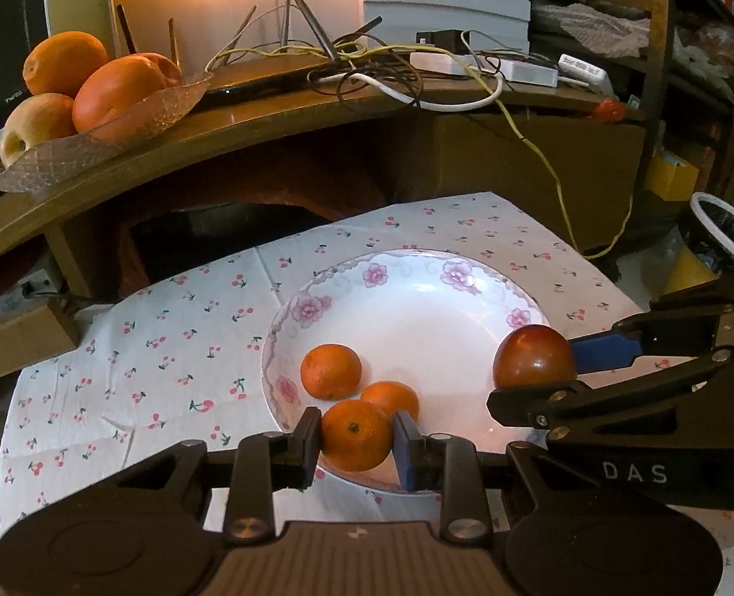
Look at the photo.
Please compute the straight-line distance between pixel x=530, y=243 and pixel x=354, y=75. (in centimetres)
approximately 24.4 centimetres
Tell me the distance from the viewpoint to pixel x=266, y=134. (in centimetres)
approximately 28.8 centimetres
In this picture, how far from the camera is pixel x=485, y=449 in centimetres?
approximately 18.8 centimetres
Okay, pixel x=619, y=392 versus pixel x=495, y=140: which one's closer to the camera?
pixel x=619, y=392
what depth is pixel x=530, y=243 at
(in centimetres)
approximately 34.2 centimetres
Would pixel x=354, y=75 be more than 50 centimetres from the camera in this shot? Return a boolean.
false
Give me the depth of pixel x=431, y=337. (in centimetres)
approximately 25.4 centimetres
